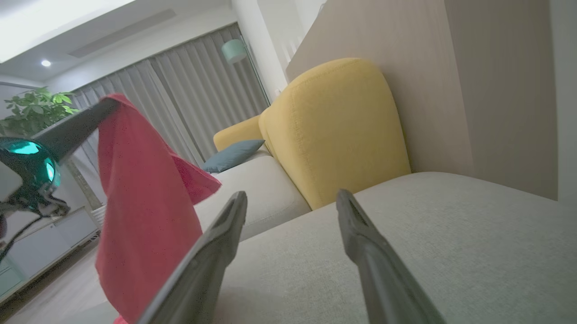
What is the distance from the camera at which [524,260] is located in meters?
0.217

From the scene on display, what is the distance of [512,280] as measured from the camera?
0.204 meters

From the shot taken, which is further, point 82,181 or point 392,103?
point 82,181

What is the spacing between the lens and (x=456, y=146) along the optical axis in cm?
48.7

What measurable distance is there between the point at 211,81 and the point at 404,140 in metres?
3.545

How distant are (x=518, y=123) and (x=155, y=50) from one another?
4.112 meters

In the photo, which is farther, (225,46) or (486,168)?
(225,46)

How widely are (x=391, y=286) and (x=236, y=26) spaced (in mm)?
4147

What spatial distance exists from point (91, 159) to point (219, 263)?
14.983ft

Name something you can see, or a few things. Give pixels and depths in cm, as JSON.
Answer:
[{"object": "garment", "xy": [139, 211], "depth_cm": 22.4}]

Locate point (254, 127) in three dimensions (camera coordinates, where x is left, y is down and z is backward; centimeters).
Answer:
(44.1, -66.8, -282.4)

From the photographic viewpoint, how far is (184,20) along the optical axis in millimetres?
3182

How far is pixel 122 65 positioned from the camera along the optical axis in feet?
10.460

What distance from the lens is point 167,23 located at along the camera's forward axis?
10.357ft

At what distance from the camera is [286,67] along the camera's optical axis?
5.731 ft

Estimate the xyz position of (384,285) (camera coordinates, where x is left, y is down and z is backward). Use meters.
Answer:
(-0.027, 0.030, -0.063)

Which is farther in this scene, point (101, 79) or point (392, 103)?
point (101, 79)

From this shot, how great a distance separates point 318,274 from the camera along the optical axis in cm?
29.8
